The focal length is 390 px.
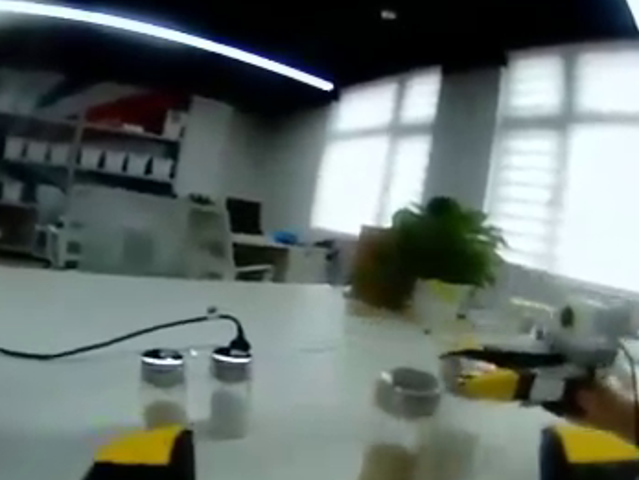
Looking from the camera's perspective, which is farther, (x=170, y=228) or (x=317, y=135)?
(x=317, y=135)

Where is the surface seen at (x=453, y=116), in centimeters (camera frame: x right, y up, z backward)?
(112.3, 107.6, -303.8)

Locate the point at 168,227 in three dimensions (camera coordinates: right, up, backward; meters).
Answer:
(-0.619, 0.058, -1.488)

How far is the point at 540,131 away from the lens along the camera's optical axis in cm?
237.9

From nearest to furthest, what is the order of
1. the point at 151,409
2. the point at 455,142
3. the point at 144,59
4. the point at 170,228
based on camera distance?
the point at 151,409 < the point at 170,228 < the point at 455,142 < the point at 144,59

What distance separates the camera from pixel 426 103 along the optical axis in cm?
336.5

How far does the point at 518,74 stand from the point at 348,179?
2.117 meters

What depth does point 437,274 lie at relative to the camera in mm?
1074

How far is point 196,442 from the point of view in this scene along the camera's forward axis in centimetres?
34.2

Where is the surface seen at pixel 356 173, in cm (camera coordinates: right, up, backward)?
(38.3, 70.8, -405.0)

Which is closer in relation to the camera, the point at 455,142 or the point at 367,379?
the point at 367,379

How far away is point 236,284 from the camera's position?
1261 millimetres

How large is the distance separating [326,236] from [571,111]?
285.7cm

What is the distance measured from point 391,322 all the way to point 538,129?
2.212m

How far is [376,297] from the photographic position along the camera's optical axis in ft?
3.972

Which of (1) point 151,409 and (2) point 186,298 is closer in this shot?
(1) point 151,409

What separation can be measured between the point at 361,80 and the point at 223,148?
2152mm

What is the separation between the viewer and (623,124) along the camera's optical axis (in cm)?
185.6

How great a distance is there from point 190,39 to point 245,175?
237.4cm

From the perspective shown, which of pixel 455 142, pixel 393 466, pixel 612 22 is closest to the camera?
pixel 393 466

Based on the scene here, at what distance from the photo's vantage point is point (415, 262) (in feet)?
3.610

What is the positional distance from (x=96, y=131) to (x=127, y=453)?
5.191 m

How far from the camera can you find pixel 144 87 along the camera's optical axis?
4.504 m
